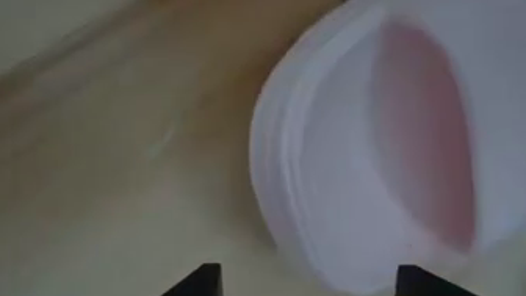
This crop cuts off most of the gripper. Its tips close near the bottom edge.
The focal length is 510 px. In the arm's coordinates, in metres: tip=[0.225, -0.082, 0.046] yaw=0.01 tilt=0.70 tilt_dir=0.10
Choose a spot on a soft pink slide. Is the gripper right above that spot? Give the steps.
Soft pink slide: at (465, 93)
Going straight down, the gripper lands at: (174, 226)
Gap right in the image ≈ 0.057 m
Gap up in the image ≈ 0.039 m
Image right, in the arm's axes = (cos(yaw), sin(yaw)) = (cos(0.01), sin(0.01)) = (1.000, 0.010)
Image up, in the arm's axes = (-sin(yaw), cos(yaw)) = (-0.010, 1.000)
Move = gap right * image right + gap up * image up = 0.057 * (1.000, 0.010) + 0.039 * (-0.010, 1.000) = (0.057, 0.040) m
Target = tip + move = (0.225, -0.082) + (0.057, 0.040) = (0.282, -0.042) m
Length of the move = sqrt(0.057^2 + 0.040^2) = 0.070 m
Lined up (within 0.02 m)? 0.070 >= 0.02, so no
